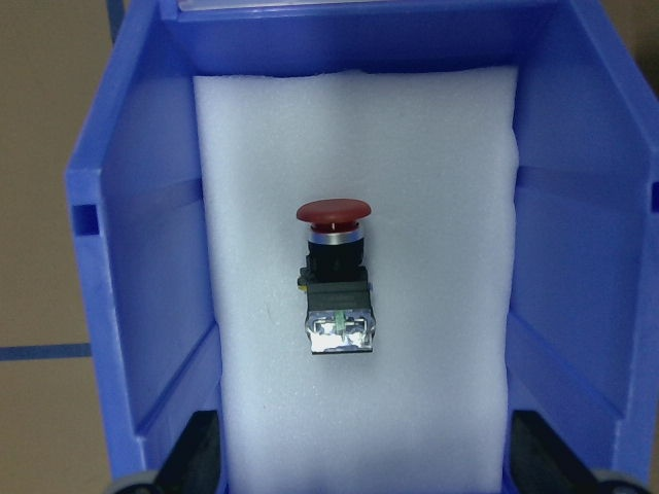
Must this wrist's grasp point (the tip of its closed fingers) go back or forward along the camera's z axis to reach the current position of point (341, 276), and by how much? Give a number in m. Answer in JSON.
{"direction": "forward", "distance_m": 0.085}

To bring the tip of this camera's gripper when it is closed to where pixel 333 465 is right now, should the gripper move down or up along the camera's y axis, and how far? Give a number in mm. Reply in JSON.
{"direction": "down", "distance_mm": 77}

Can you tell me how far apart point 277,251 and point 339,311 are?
0.052 m

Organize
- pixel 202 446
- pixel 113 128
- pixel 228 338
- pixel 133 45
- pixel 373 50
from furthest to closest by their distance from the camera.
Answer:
pixel 228 338
pixel 373 50
pixel 133 45
pixel 113 128
pixel 202 446

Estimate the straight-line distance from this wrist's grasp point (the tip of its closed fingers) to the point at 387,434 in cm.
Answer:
14.5

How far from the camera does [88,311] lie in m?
0.167

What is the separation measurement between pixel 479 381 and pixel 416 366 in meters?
0.039

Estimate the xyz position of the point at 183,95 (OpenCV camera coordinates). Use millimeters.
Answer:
(-74, -77, 239)

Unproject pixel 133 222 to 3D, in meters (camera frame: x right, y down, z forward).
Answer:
(-0.076, -0.010, 0.182)

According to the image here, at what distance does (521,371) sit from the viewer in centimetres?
25.9

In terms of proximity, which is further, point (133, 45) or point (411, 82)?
point (411, 82)

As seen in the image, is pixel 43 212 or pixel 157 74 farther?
pixel 43 212

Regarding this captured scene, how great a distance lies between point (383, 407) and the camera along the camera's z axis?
28.9cm

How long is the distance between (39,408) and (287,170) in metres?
0.241

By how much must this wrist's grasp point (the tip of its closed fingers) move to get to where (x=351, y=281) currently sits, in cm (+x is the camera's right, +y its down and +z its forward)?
(-0.2, -4.1, 8.5)

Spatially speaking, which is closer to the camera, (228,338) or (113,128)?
(113,128)

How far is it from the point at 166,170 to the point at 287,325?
11.4 cm

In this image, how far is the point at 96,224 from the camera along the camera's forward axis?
0.526 feet

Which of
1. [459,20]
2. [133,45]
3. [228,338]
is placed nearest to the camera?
[133,45]

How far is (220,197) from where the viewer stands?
0.868 feet

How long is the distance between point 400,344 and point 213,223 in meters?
0.128

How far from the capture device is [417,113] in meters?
0.255

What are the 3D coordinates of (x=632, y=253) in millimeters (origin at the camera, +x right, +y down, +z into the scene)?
(104, 2, 164)

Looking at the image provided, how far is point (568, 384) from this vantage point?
20.7cm

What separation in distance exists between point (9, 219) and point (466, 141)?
280 millimetres

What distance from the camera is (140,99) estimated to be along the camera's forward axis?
0.626 feet

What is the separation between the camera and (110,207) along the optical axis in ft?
0.541
